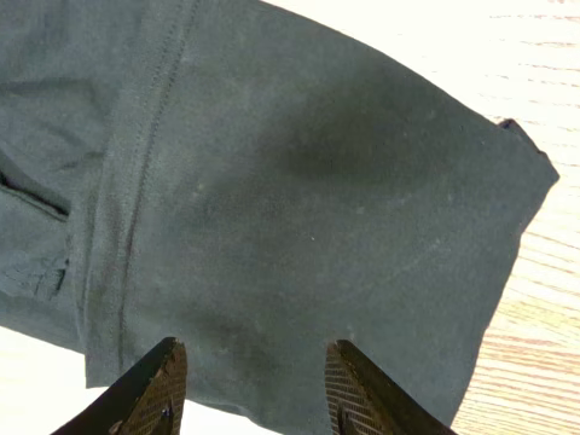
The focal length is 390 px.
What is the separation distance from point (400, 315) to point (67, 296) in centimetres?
18.8

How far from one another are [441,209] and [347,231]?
0.05 m

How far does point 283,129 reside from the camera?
0.631ft

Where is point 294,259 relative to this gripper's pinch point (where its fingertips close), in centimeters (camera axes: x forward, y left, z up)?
(10.7, -1.1, 1.3)

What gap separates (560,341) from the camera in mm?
211

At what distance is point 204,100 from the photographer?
0.626 feet

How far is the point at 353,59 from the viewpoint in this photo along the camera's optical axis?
189 millimetres

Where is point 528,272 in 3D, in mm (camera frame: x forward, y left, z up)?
(206, -118, -27)

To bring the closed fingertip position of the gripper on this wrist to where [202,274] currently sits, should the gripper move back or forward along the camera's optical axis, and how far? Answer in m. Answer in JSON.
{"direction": "forward", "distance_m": 0.109}

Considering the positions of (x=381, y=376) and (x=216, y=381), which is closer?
(x=381, y=376)

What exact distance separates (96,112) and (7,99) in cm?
4.9

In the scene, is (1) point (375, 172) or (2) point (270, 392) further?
(2) point (270, 392)

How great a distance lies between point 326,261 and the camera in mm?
201

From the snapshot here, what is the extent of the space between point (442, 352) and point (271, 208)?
116 mm

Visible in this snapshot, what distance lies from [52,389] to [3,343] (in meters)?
0.04

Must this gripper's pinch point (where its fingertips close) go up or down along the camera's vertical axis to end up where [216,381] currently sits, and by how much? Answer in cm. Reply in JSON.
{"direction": "down", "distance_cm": 5.7}

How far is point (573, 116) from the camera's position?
0.19 meters

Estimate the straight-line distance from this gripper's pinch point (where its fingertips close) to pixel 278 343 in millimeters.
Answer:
124

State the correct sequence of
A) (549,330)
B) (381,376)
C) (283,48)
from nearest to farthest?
(381,376)
(283,48)
(549,330)

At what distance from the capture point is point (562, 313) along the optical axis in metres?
0.21

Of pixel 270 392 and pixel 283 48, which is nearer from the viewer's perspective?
pixel 283 48

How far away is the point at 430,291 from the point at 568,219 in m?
0.07

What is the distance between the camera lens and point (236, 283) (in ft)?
0.67

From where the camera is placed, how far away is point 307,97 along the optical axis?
0.19m

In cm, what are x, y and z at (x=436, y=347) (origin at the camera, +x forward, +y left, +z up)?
(21.0, -7.5, -6.7)

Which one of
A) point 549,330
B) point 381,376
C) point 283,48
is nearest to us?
point 381,376

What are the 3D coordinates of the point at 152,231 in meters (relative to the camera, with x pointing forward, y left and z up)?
(0.198, 0.071, -0.007)
